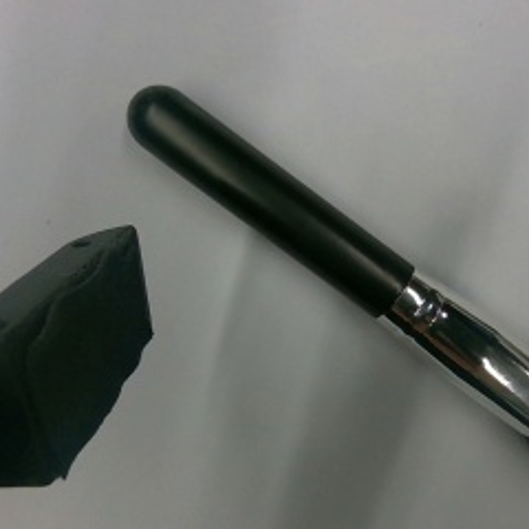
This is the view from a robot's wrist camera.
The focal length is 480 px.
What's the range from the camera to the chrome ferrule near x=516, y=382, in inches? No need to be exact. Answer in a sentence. The distance between the lens and the chrome ferrule near x=516, y=382 is 5 in.
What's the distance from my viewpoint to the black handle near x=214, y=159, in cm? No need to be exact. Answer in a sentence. The depth of the black handle near x=214, y=159 is 11 cm.
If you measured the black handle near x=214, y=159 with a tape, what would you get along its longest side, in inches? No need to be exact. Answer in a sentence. In real life, the black handle near x=214, y=159 is about 3 in long.
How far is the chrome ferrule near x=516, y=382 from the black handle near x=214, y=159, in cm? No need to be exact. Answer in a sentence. The straight-line distance between the chrome ferrule near x=516, y=382 and the black handle near x=214, y=159 is 9 cm.
